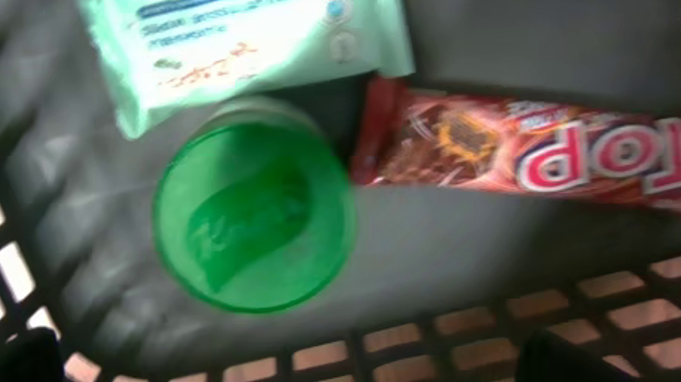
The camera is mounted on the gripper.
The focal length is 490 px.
Someone faces the lens and wants the red wrapper at x=498, y=146. Starting from the pale green packet at x=238, y=6, which way should they reach, their left or right?
left
Tap the pale green packet at x=238, y=6 on its side nearest the red wrapper at x=498, y=146. Does it scoot right or left as the camera sees it?
left
